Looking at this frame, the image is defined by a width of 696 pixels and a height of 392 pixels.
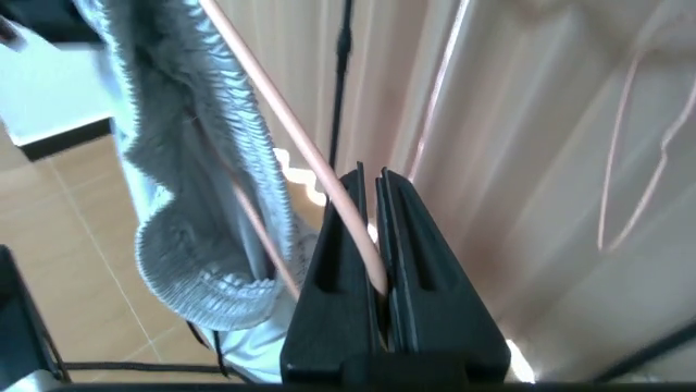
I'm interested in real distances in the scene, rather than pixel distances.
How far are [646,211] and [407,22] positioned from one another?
574 mm

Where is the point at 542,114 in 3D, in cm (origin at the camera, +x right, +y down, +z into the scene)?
(36.7, -15.1, 66.1)

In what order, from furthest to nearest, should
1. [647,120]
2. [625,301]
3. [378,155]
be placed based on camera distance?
[378,155] → [625,301] → [647,120]

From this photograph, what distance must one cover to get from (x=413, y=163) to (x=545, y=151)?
0.349 m

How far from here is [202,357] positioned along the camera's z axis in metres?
1.023

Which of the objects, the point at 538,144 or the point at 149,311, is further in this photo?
the point at 149,311

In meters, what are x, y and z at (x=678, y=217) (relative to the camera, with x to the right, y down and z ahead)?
(0.573, 0.038, 0.607)

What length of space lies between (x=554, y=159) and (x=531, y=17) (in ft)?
0.859

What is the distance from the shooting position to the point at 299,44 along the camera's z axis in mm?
1005

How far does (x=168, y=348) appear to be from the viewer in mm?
1025

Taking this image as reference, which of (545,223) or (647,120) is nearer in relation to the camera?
(647,120)

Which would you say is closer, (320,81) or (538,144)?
(538,144)

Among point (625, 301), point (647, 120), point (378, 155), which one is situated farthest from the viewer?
point (378, 155)

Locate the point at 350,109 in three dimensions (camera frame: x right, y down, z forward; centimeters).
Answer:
(1.4, -24.7, 102.0)

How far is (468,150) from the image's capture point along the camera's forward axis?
817 millimetres

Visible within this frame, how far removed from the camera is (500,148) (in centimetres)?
76.4

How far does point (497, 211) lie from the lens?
852 mm

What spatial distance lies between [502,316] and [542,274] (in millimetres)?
250

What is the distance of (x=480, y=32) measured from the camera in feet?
2.124

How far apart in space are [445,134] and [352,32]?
0.337m

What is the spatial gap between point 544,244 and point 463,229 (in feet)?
0.672

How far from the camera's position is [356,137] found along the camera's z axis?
1072 mm

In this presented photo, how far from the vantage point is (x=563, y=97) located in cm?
61.6
